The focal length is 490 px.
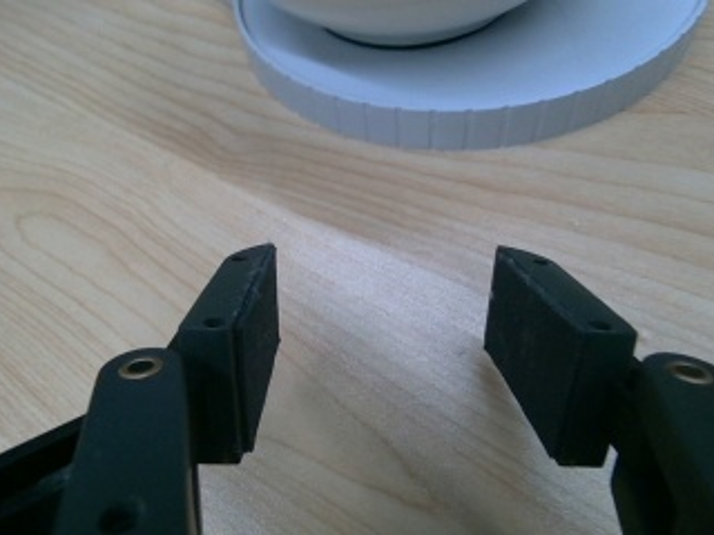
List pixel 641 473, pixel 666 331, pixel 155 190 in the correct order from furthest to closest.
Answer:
pixel 155 190 > pixel 666 331 > pixel 641 473

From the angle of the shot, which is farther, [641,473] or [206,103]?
[206,103]

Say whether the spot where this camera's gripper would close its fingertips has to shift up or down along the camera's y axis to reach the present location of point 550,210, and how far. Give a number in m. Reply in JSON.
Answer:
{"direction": "up", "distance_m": 0.022}

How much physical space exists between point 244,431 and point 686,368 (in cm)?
6.4

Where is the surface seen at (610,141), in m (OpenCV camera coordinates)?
(0.075, -0.037, 0.144)

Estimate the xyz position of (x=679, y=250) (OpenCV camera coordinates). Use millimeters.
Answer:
(81, -4, 123)

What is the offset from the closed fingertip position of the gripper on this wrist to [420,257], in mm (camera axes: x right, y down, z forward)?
(11, -9, 18)

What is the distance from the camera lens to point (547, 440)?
78 millimetres

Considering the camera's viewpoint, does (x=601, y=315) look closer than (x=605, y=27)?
Yes

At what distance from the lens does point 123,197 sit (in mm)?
154

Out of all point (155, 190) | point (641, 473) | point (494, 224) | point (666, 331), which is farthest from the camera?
point (155, 190)

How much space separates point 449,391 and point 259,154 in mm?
96

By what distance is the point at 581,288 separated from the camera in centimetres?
8.0

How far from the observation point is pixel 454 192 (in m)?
0.140

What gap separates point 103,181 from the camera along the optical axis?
0.159 m

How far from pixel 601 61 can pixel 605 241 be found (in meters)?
0.056

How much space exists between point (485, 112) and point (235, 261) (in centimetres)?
8.5

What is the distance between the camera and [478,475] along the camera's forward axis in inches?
3.98

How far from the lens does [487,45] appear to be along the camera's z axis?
0.153 meters

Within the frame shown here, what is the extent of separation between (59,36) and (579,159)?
0.221 metres

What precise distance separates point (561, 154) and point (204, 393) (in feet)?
0.398

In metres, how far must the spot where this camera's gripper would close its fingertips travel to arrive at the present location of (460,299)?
0.022

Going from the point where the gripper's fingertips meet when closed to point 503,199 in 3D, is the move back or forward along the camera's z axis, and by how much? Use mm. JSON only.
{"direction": "forward", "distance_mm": 25}

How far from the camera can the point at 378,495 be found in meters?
0.101

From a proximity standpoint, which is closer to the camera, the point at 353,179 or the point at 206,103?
the point at 353,179

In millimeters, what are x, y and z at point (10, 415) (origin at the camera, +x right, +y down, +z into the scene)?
(-87, 37, 119)

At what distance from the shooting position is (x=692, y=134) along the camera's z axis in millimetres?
142
